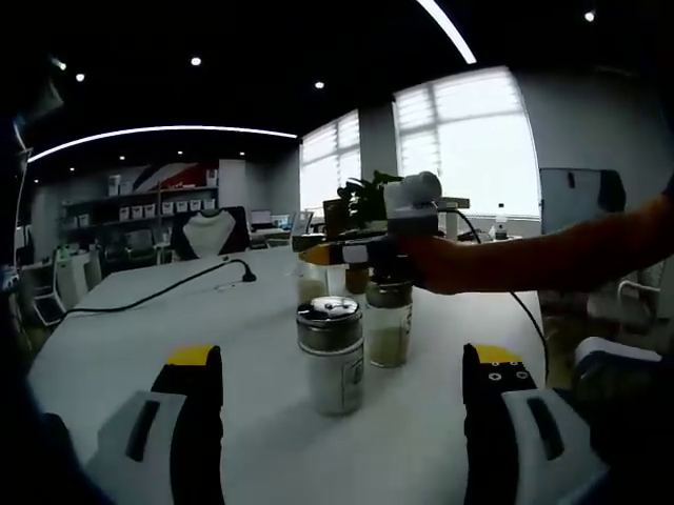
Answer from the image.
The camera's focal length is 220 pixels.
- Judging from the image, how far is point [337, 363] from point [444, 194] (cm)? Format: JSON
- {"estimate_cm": 254.5}
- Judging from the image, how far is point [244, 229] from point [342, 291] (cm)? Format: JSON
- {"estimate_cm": 87.6}
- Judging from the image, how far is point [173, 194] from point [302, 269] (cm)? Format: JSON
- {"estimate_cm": 500.3}
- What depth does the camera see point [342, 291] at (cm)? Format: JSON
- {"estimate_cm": 43.7}
